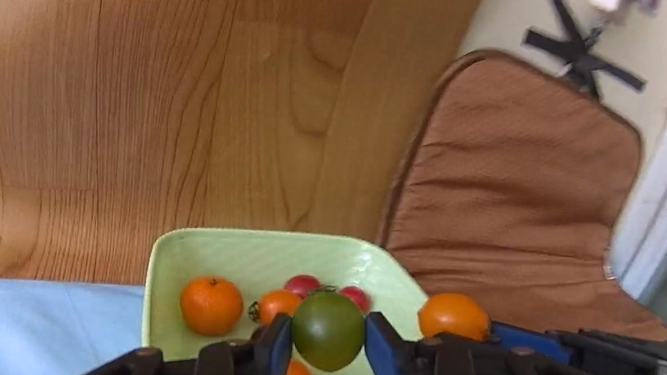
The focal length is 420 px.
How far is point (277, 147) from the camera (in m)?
0.316
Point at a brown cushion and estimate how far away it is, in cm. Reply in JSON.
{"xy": [518, 172], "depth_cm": 37.5}
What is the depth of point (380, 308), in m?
0.298
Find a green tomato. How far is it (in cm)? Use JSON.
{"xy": [328, 324], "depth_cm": 13.5}
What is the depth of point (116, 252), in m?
0.296
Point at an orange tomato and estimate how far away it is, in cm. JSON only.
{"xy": [210, 301], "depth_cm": 24.5}
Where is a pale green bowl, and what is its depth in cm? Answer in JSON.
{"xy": [247, 251], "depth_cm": 29.5}
